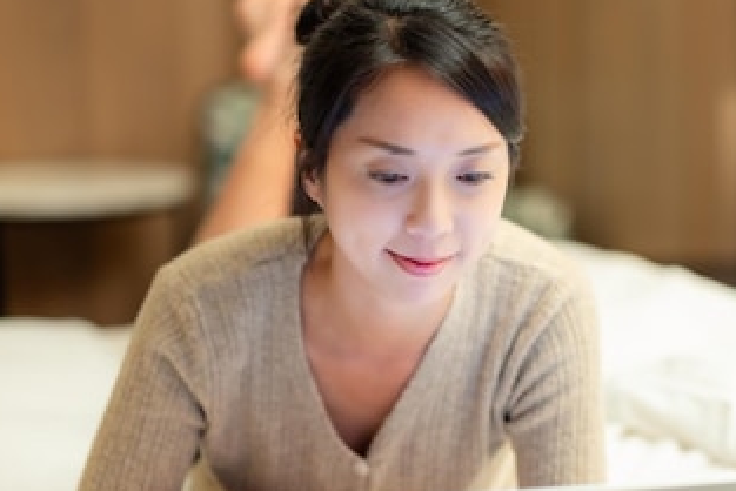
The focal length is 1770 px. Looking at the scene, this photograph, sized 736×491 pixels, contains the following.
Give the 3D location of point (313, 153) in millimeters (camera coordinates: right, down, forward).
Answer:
(-47, -80, 1565)

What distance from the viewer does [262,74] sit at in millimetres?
2744

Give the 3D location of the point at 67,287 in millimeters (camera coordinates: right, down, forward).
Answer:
(-764, 109, 4586)

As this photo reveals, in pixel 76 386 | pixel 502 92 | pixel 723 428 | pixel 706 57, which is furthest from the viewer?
pixel 706 57

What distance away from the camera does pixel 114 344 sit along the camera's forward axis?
268cm

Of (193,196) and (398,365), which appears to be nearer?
(398,365)

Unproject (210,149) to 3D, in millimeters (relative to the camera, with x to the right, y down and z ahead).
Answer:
(-393, -241, 4506)

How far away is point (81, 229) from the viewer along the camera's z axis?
460 cm

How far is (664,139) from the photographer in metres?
4.08

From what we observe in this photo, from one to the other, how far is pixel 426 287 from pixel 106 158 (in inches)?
125

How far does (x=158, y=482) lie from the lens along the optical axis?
1627mm

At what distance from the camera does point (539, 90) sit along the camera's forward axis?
15.4 feet

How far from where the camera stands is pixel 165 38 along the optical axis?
4614mm

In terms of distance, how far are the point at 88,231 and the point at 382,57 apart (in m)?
3.21

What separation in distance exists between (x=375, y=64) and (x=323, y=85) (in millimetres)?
66

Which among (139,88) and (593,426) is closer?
(593,426)

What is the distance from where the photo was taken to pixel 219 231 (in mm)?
2536

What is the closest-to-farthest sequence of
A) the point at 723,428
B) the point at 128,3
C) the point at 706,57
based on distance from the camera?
the point at 723,428 → the point at 706,57 → the point at 128,3

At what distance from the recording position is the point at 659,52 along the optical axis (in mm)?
4061

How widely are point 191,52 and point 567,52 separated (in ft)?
3.19

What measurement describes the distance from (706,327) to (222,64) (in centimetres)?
249

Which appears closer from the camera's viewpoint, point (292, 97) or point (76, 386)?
point (292, 97)

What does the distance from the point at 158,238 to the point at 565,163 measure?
3.56 feet
